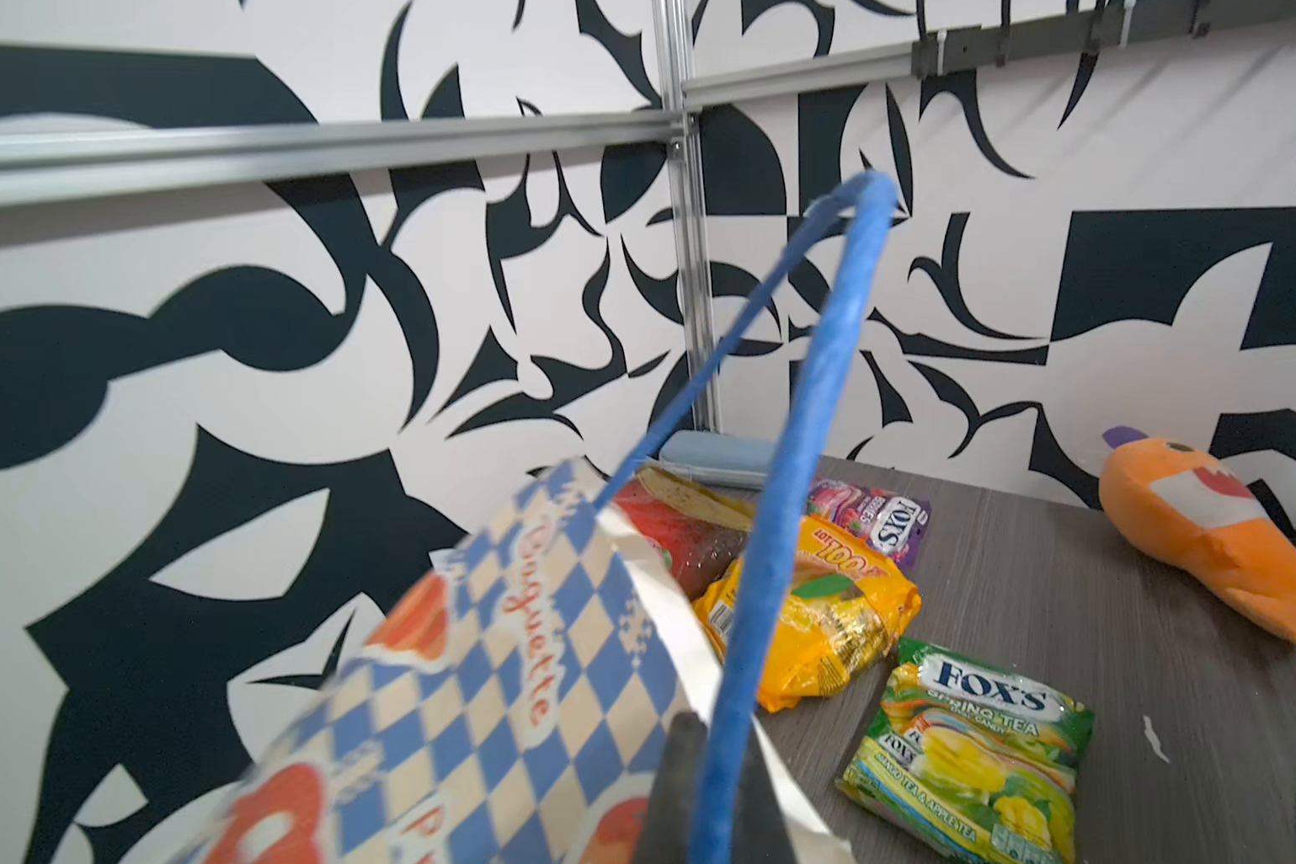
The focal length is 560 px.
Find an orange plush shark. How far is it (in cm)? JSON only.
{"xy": [1176, 501], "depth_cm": 50.2}
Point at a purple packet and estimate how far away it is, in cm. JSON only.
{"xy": [884, 519], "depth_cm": 59.2}
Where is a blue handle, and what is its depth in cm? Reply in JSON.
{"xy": [867, 189], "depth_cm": 7.2}
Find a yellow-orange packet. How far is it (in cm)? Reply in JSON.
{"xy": [850, 603], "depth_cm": 45.9}
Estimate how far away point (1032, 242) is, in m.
0.621
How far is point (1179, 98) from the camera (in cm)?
51.8
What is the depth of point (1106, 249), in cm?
58.9
